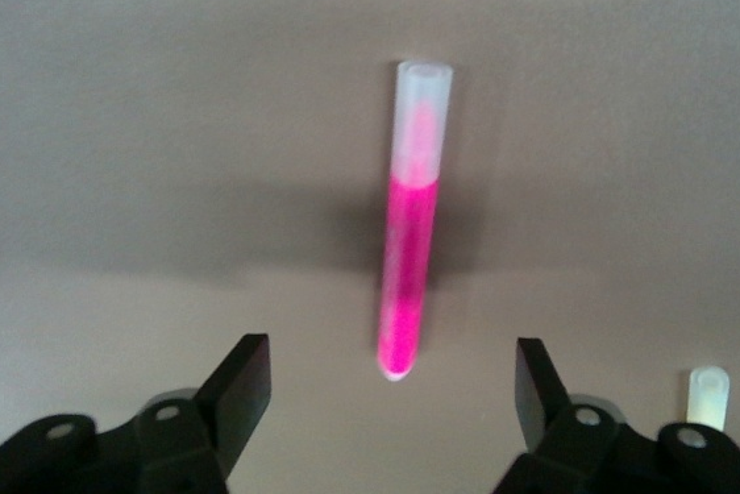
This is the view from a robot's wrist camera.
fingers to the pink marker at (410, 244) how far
Looks like 1.7 in.
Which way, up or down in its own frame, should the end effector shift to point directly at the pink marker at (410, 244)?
Shift up.
